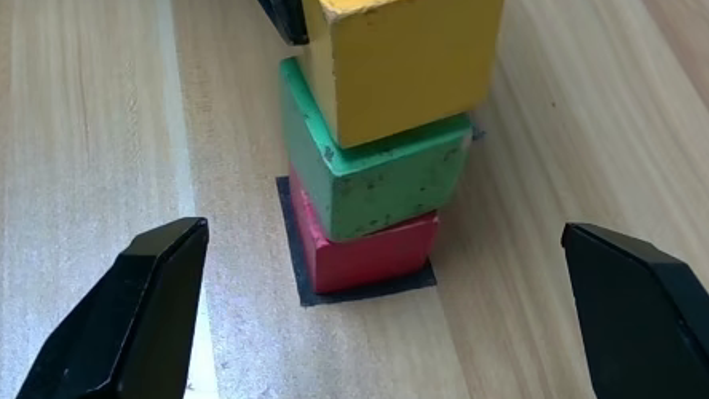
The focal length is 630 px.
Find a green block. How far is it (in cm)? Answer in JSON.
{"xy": [374, 173], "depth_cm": 16.6}
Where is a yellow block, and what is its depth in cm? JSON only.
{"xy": [396, 3], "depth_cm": 12.8}
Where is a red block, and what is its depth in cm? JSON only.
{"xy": [371, 254], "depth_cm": 20.8}
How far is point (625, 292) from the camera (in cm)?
10.7
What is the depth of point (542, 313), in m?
0.225
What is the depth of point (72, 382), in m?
0.077
